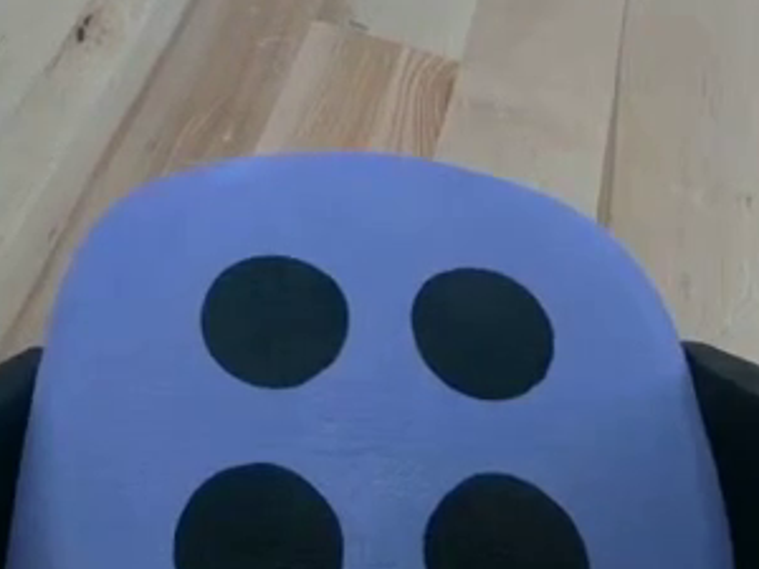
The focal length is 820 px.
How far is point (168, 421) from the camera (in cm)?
8.6
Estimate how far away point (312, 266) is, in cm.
9.8
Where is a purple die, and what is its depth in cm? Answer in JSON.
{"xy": [373, 481], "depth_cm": 8.5}
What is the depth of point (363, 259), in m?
0.099
